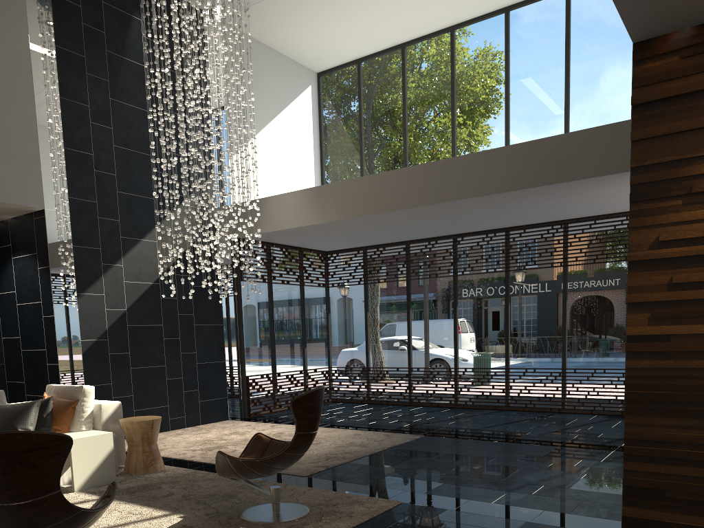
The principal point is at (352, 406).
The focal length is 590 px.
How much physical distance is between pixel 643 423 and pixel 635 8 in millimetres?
2138

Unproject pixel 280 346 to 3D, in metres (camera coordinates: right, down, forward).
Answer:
(-1.22, -1.02, 10.13)

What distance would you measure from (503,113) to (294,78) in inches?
146

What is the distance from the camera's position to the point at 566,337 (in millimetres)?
8706

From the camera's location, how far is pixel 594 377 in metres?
8.57

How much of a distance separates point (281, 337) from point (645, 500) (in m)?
7.47

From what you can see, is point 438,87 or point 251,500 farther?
point 438,87

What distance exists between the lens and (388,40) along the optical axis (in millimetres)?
9544

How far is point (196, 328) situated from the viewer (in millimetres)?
8623

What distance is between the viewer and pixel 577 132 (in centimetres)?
618

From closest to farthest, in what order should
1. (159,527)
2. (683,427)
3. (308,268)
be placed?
(683,427) < (159,527) < (308,268)

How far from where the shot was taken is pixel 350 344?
10.9 m

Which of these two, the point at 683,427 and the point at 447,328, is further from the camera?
the point at 447,328

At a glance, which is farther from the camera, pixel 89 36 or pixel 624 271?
pixel 624 271

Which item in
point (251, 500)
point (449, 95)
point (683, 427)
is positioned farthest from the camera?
point (449, 95)

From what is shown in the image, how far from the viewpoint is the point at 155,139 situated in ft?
25.9

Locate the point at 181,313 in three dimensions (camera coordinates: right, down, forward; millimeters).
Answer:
(-2415, -1309, 8381)

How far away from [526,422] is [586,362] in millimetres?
1435

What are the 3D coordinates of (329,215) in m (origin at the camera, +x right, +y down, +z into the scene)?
(-0.30, -2.60, 8.06)

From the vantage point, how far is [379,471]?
18.1 feet

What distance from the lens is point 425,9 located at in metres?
8.66

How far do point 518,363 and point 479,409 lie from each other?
0.97 metres

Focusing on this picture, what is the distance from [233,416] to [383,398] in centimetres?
275
